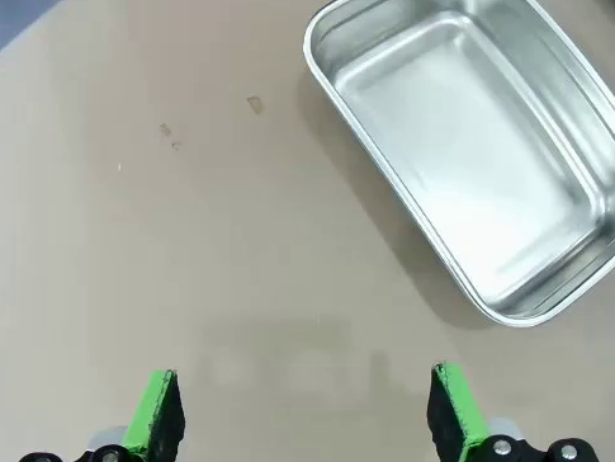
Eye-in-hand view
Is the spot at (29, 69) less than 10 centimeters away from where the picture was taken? No.
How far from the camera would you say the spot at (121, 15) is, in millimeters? About 291 millimeters.
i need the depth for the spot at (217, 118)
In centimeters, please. About 26.9 centimeters.
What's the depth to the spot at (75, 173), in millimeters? About 276 millimeters.
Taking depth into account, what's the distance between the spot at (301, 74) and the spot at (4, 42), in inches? About 65.8 inches.
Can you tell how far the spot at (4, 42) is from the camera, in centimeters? About 134.9 centimeters.
